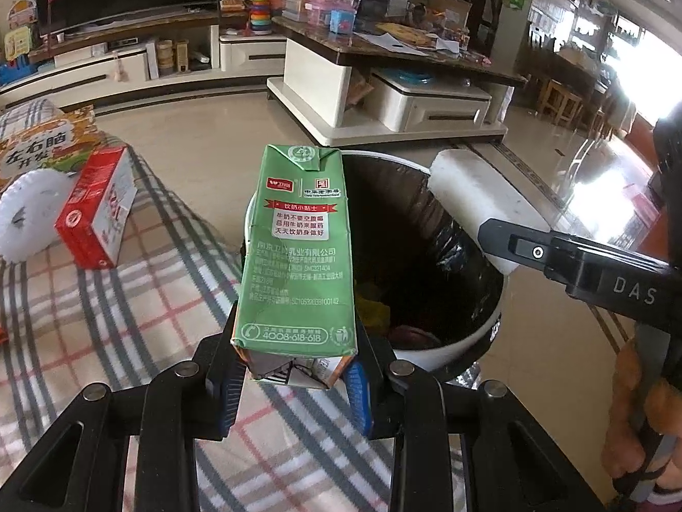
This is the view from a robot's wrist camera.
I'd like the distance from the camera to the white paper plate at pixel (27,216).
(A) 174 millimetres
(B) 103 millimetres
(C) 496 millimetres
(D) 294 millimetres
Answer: (A)
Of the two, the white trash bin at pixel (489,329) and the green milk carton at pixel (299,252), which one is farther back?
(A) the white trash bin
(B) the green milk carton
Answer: (A)
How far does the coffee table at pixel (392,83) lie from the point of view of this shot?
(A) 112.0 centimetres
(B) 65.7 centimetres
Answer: (A)
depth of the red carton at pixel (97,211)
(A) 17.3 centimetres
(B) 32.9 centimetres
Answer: (A)
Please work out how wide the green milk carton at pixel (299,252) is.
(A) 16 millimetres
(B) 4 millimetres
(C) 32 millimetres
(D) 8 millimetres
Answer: (C)
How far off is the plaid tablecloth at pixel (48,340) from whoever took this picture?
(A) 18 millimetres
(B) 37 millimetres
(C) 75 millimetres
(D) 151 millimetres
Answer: (D)
